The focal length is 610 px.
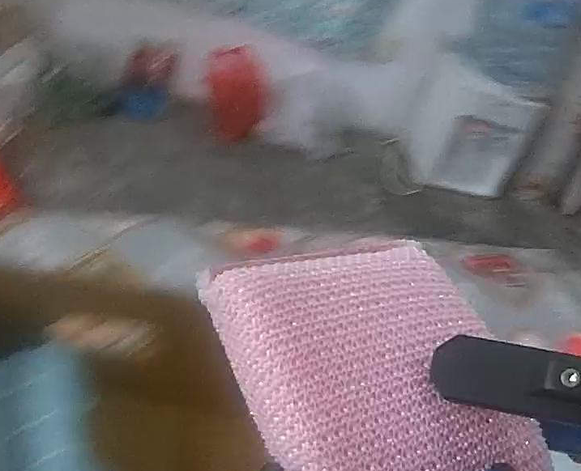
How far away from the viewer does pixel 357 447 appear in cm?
13.3

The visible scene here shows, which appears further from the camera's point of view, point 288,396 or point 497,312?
point 497,312

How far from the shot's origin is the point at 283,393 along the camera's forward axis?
0.459 ft

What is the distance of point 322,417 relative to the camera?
136 mm

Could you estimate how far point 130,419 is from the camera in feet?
1.399

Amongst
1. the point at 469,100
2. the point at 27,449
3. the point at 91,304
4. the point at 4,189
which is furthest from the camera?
the point at 469,100

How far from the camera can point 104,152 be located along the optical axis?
1556 mm

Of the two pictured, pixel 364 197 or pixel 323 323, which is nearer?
pixel 323 323

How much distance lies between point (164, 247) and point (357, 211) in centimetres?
106.3

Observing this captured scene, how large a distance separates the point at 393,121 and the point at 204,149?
2.074 ft

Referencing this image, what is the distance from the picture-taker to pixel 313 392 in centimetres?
13.9

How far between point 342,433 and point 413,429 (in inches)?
0.70

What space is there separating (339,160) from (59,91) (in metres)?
0.848

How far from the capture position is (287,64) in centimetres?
180.3

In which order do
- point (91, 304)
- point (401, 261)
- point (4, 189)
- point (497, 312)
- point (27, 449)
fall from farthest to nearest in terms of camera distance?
point (4, 189)
point (497, 312)
point (91, 304)
point (27, 449)
point (401, 261)

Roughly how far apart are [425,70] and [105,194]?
1030 millimetres

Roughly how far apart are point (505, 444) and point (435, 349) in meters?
0.030

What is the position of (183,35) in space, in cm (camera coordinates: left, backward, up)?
(33.1, -174.1, 60.3)

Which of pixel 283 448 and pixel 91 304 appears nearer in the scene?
pixel 283 448

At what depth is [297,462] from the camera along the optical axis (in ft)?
0.435

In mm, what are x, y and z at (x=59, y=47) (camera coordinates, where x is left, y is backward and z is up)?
(714, -1713, 589)

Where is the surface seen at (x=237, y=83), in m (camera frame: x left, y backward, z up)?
(0.158, -1.684, 0.430)

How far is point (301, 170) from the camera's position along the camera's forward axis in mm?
1711
